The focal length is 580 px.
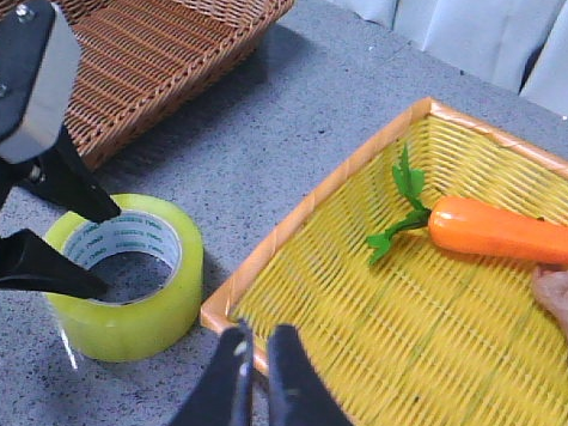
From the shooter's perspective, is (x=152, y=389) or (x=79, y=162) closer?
(x=79, y=162)

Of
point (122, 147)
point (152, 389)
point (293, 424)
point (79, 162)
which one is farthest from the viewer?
point (122, 147)

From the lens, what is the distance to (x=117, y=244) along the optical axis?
1.449ft

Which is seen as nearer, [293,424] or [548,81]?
[293,424]

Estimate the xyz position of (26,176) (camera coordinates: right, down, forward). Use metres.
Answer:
(-0.130, -0.018, 0.292)

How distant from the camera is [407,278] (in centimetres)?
44.8

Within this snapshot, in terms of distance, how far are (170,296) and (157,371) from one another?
2.20 inches

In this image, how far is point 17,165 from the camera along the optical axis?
0.278 meters

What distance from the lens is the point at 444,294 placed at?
0.442 meters

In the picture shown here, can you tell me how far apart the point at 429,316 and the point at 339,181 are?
0.384 feet

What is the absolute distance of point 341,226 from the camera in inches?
17.27

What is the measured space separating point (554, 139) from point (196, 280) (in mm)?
392

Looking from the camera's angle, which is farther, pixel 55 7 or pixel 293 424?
pixel 55 7

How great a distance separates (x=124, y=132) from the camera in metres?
0.465

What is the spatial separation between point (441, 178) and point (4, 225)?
14.18 inches

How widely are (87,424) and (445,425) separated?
22.4 centimetres

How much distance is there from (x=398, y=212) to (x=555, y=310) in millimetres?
133

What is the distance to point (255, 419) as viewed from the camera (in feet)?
0.321

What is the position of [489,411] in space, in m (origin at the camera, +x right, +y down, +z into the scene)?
(0.131, 0.127, 0.387)

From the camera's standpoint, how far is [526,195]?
1.544ft

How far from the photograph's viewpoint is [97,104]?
1.772ft

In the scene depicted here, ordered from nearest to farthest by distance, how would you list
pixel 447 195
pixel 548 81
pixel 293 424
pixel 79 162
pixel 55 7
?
pixel 293 424, pixel 55 7, pixel 79 162, pixel 447 195, pixel 548 81

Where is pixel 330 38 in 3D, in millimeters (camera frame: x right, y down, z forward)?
(53, -198, 669)
